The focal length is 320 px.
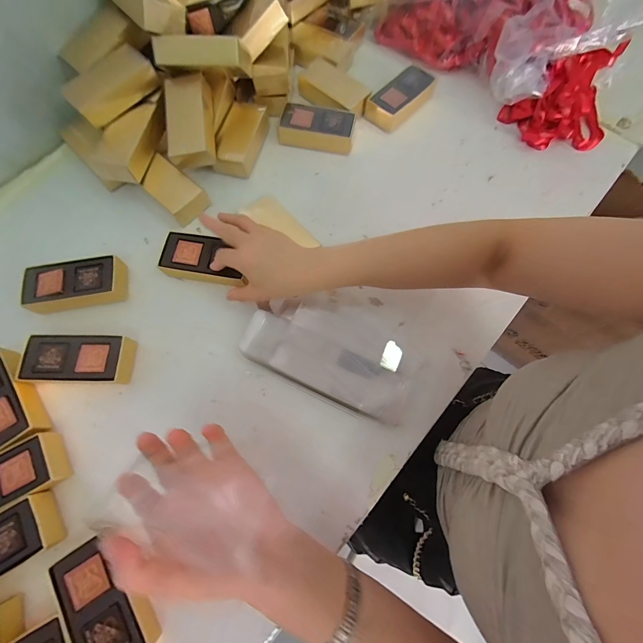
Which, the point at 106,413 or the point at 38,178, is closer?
the point at 106,413

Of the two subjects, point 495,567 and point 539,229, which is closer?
point 495,567

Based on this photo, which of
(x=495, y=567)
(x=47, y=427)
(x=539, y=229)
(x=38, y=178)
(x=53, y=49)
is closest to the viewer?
(x=495, y=567)

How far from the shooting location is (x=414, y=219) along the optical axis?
1.547 ft

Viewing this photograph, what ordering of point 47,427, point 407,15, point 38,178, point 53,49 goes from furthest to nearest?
1. point 407,15
2. point 38,178
3. point 53,49
4. point 47,427

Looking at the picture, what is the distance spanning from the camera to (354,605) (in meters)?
0.246

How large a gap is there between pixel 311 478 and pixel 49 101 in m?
0.640

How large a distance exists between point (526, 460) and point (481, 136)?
50.7cm

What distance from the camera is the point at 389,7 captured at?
546 mm

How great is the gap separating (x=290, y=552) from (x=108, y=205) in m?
0.508

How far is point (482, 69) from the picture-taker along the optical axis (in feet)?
1.764

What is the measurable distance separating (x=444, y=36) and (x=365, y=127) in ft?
0.654

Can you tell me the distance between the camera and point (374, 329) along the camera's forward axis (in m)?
0.402

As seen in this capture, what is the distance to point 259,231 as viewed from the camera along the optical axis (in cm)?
37.6

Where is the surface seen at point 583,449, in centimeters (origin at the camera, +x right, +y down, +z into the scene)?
(16.0, 7.8, 19.3)

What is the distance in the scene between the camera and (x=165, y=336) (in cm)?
41.0

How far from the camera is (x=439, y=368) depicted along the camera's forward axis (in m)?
0.391

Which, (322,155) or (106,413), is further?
(322,155)

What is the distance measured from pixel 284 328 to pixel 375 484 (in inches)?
8.17

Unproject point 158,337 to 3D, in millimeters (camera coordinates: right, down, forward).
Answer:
(-211, 20, 409)

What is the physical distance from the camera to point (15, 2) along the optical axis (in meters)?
0.389

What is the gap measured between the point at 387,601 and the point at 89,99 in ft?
2.214

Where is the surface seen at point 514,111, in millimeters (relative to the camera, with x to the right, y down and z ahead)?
(313, -341, 512)
